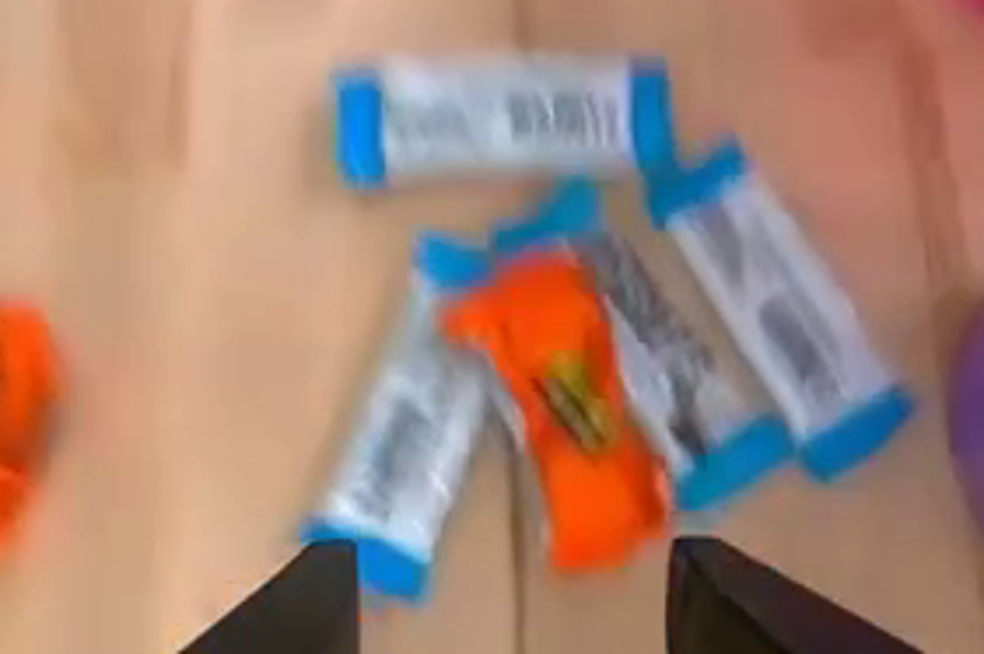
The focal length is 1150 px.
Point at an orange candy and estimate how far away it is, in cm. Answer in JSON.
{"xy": [530, 320], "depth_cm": 29.6}
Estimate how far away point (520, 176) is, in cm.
32.5
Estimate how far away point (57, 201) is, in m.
0.33
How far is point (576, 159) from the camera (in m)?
0.32
